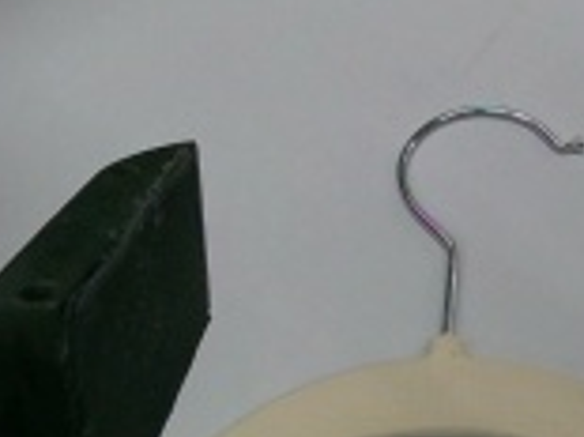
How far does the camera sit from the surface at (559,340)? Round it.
0.19 meters
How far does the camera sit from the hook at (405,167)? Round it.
0.23 meters
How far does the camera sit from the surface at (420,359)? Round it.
0.19 meters
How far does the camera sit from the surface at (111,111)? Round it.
0.27 meters
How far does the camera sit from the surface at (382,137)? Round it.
0.24 meters
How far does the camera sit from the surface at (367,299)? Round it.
0.21 meters
